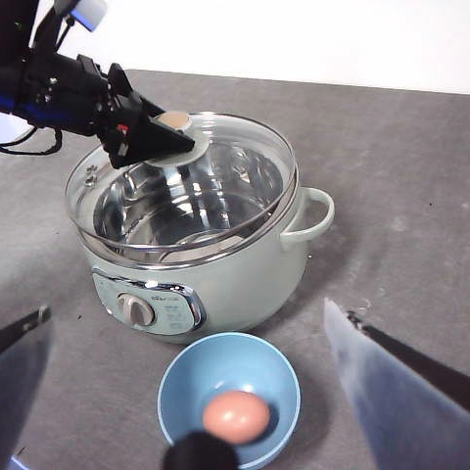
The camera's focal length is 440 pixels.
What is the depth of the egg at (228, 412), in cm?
36.2
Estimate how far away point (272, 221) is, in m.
0.396
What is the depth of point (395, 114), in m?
0.722
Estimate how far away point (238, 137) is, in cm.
50.2
